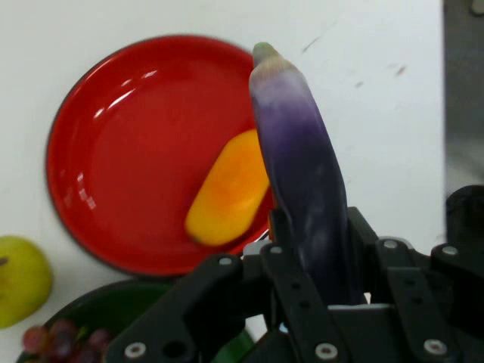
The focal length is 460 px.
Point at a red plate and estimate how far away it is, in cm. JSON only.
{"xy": [113, 150], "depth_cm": 46.6}
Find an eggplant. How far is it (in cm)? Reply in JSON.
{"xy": [303, 174], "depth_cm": 17.5}
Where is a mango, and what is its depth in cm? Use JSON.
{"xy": [227, 193], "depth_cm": 39.8}
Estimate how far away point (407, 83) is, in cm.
49.2
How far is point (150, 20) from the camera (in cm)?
51.5
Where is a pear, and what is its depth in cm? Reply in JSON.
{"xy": [20, 280], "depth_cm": 39.9}
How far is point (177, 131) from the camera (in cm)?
47.1
